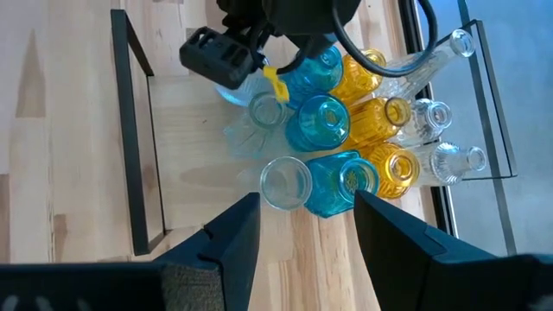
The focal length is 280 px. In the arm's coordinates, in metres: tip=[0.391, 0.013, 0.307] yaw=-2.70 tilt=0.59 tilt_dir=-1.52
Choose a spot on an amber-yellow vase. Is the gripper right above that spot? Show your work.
Amber-yellow vase: at (394, 161)
Spot straight below the gripper: (235, 205)
Error right in the picture: about 0.172 m
Error up in the picture: about 0.052 m
Picture right, in the arm's axes = (cos(yaw), sin(yaw)) = (cos(-2.70), sin(-2.70)) = (-0.904, -0.427)
Picture up, in the arm's axes = (-sin(yaw), cos(yaw)) = (0.427, -0.904)
Move = error right * picture right + error up * picture up = 0.172 * (-0.904, -0.427) + 0.052 * (0.427, -0.904) = (-0.133, -0.120) m
New position = tip + move = (0.391, 0.013) + (-0.133, -0.120) = (0.258, -0.107) m
Distance to move = sqrt((-0.133)^2 + (-0.120)^2) = 0.179 m
Lined up (within 0.02 m)? 0.179 >= 0.02, so no
